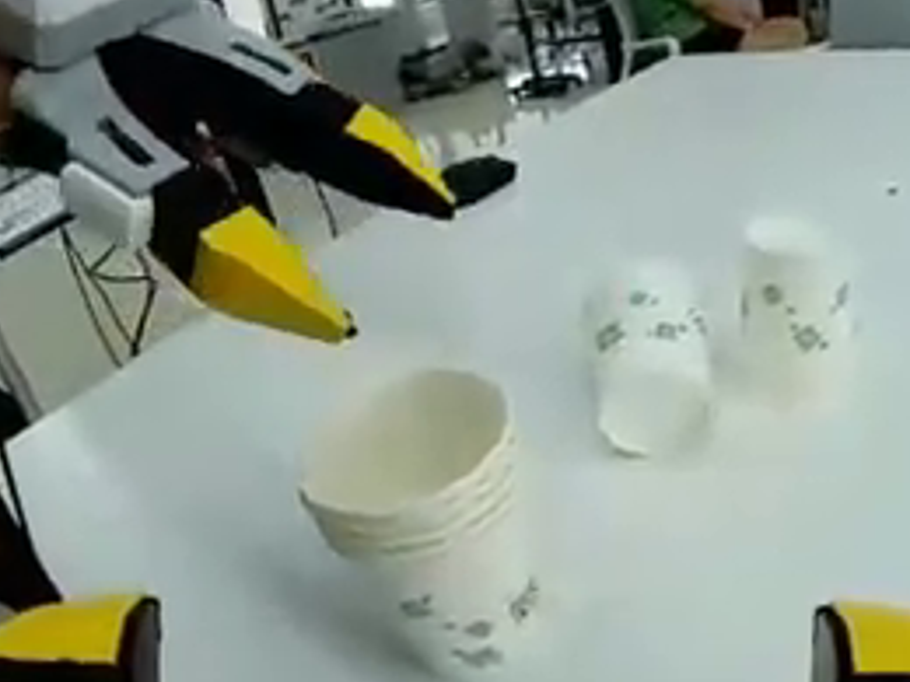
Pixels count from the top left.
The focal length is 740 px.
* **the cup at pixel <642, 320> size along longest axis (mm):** 98
